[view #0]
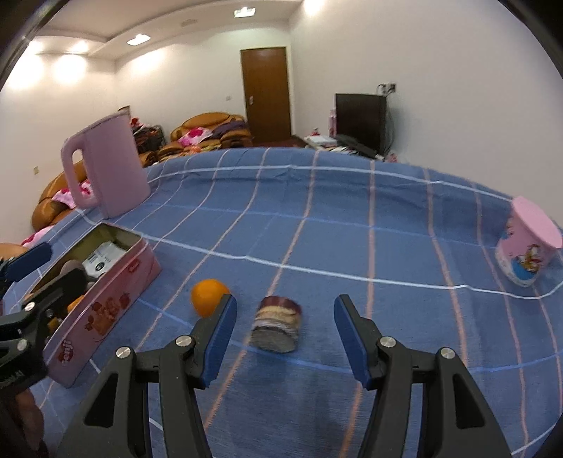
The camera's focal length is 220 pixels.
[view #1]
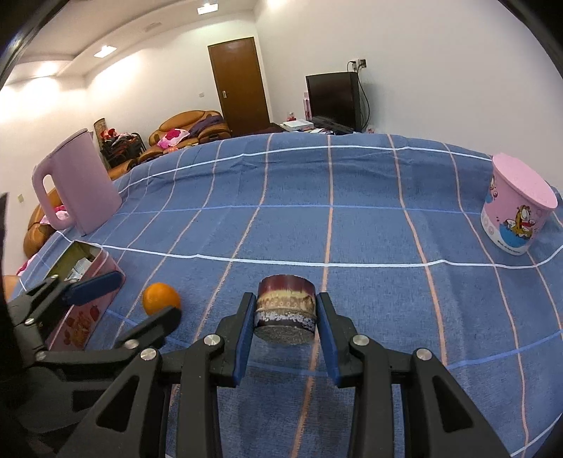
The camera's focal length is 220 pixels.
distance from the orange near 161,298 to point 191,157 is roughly 27.9 centimetres
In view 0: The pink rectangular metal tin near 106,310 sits 15.1 centimetres from the camera.
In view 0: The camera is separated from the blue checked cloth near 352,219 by 27.5 centimetres.
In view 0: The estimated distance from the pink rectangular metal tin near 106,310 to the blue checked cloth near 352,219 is 30.9 centimetres.
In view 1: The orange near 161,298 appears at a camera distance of 14.8 centimetres.
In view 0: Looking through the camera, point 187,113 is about 332.7 centimetres away.
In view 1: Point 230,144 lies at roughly 31.9 centimetres from the camera.
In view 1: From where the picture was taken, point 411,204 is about 22.7 centimetres away.
